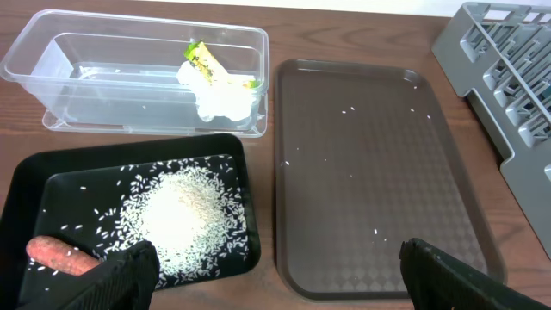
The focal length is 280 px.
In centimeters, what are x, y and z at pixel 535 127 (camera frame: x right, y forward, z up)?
(38.0, 40.7, 4.2)

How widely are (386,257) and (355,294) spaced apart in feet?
0.216

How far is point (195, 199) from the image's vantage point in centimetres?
37.3

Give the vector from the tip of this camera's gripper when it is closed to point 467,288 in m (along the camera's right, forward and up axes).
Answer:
(0.045, -0.031, 0.003)

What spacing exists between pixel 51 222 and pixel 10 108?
0.220 m

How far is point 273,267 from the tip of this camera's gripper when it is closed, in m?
0.269

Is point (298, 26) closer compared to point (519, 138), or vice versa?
point (519, 138)

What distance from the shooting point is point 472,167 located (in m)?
0.458

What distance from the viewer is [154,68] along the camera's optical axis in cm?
47.3

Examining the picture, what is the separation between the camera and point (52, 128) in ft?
1.340

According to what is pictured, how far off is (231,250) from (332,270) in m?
0.129

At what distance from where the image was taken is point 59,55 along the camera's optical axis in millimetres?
421

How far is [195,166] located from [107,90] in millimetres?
148

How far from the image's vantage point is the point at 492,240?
0.375 meters

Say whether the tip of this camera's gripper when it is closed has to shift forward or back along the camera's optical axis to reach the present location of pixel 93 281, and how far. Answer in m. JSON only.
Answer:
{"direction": "back", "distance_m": 0.031}

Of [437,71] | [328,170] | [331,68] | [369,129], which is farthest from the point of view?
[437,71]

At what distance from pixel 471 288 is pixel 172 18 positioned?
25.78 inches

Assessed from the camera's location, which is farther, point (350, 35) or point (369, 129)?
point (350, 35)

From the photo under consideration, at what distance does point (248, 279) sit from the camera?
0.333 meters

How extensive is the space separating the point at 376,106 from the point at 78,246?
49.1 cm

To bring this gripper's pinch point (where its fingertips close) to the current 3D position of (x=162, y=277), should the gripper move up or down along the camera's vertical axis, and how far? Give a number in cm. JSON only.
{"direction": "down", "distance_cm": 10.7}

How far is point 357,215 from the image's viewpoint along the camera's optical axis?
389 millimetres

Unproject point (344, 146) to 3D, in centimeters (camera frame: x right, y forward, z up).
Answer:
(10.8, 44.9, 1.4)

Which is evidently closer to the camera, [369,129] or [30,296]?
[30,296]

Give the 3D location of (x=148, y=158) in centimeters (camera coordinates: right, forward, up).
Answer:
(-17.9, 38.8, -0.4)

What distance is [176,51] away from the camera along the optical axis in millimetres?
451

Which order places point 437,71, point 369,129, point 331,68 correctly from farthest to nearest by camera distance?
point 437,71 → point 331,68 → point 369,129
